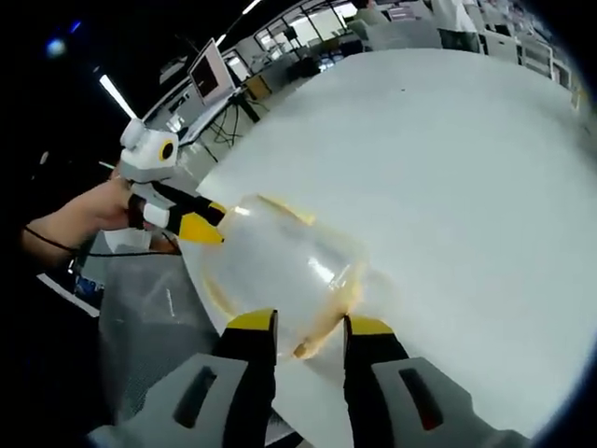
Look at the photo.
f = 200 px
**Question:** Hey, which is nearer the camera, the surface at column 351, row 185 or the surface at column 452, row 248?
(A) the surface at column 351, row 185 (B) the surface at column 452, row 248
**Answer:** (B) the surface at column 452, row 248

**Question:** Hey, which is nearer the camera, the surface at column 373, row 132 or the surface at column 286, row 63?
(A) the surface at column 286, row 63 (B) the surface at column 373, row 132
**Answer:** (B) the surface at column 373, row 132

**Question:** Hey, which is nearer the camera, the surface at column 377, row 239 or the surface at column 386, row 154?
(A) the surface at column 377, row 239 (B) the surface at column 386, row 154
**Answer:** (A) the surface at column 377, row 239

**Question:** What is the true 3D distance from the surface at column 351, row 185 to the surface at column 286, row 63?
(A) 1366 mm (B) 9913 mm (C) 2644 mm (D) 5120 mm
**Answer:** (D) 5120 mm

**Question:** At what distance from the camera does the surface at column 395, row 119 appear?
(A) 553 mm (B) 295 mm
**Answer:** (B) 295 mm

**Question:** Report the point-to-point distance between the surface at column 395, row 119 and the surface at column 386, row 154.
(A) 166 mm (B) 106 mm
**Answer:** (B) 106 mm

